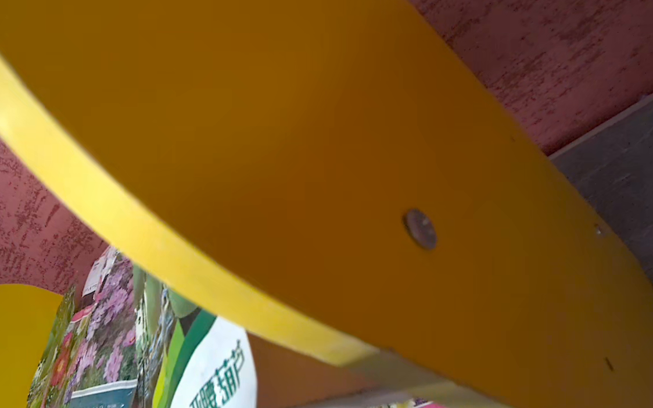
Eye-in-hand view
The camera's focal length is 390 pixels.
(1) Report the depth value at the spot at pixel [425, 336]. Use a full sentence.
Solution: From where the picture was taken, the spot at pixel [425, 336] is about 8.7 centimeters away.
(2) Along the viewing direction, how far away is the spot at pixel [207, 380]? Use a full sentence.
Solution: The range from the camera to the spot at pixel [207, 380] is 10.9 centimeters.
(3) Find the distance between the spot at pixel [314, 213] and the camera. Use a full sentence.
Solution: Looking through the camera, the spot at pixel [314, 213] is about 7.7 centimeters away.
